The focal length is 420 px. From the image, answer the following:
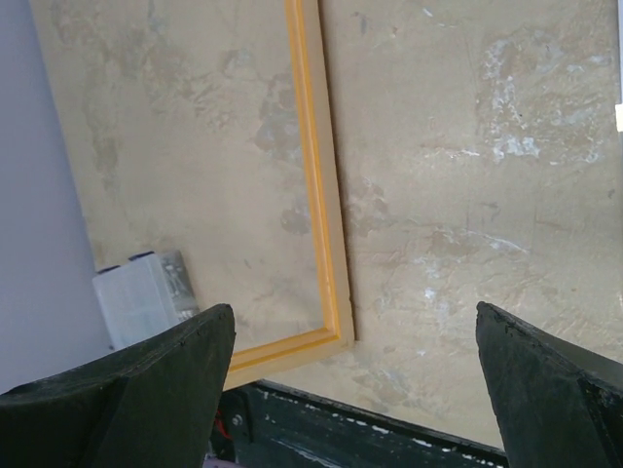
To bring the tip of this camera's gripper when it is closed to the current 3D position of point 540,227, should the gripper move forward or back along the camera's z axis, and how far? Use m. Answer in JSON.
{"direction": "forward", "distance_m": 0.109}

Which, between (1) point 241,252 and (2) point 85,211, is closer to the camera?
(1) point 241,252

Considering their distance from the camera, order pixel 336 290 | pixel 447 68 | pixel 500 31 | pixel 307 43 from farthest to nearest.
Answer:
1. pixel 336 290
2. pixel 307 43
3. pixel 447 68
4. pixel 500 31

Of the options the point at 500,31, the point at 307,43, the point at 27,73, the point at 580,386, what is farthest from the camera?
the point at 27,73

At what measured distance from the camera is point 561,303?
0.840ft

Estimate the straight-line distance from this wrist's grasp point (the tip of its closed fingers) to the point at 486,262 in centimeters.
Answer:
17.6

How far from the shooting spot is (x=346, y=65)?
1.095 feet

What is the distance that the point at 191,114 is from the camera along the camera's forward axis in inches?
19.21

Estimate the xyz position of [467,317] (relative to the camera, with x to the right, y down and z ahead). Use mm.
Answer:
(117, 62, 305)

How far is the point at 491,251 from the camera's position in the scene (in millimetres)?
282

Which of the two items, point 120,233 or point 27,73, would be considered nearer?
point 120,233

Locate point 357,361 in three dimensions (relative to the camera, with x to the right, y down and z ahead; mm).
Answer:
(44, 119, 392)

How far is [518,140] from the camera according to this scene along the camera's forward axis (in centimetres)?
25.5

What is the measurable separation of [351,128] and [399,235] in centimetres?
9.5

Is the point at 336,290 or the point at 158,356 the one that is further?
the point at 336,290

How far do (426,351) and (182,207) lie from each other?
0.350 meters

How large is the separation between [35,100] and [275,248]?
561mm

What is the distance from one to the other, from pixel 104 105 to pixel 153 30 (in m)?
0.170

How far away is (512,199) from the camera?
265mm

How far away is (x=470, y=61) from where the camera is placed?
0.266m

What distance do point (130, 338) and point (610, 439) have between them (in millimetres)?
652

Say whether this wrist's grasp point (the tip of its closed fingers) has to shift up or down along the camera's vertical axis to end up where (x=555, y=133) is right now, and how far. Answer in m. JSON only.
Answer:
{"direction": "up", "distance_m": 0.089}

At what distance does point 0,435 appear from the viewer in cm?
5.6

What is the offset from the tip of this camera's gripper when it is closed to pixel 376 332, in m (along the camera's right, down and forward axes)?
(0.043, 0.059, 0.223)

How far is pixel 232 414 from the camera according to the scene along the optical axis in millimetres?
558

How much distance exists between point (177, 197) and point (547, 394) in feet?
1.685

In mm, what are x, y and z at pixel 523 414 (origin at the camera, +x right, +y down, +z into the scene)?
(53, 45, 99)
